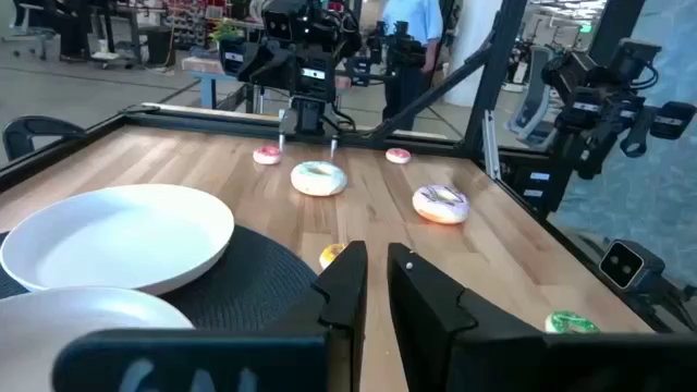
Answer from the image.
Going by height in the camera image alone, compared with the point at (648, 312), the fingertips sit higher.
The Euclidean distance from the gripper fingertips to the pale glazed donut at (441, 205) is 0.40 m.
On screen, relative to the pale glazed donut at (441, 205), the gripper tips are lower.
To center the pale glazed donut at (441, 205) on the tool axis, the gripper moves 0.11 m to the right and 0.12 m down.
